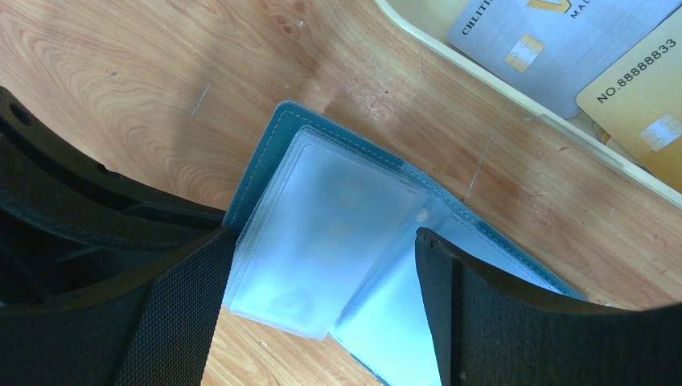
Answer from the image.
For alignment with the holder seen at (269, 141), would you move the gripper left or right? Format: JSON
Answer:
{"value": "left"}
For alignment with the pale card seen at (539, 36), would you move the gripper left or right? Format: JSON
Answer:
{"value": "right"}
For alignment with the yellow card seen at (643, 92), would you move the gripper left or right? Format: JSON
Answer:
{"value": "right"}
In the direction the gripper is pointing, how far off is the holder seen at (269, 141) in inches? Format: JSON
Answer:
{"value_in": 0.9}
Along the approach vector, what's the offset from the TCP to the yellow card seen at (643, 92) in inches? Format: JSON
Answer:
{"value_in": 0.7}
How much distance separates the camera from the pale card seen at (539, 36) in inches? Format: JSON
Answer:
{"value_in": 4.8}
